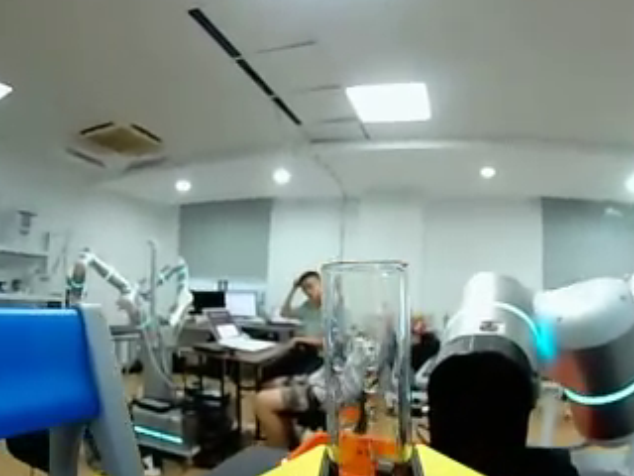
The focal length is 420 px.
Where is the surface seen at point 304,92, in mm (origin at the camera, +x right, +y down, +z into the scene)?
(-119, -1134, 3143)

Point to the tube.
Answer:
(367,393)

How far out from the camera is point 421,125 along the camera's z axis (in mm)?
3635

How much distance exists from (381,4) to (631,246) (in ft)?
15.487

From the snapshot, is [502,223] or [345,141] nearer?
[345,141]

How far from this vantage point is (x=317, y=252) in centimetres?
575.1

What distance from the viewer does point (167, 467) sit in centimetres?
218.6

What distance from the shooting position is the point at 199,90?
3096mm

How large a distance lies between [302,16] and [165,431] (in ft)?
8.538

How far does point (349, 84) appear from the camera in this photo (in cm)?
300.8

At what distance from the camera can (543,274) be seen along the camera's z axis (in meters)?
4.837

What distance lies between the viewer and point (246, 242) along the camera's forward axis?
6.059 metres

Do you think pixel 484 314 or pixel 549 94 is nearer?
pixel 484 314

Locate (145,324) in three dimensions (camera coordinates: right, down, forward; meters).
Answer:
(-1.181, 0.552, 2.667)

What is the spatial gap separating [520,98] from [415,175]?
1938mm

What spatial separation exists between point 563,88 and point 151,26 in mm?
2821

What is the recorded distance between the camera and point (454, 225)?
5228mm

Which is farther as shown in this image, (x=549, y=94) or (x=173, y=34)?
(x=549, y=94)
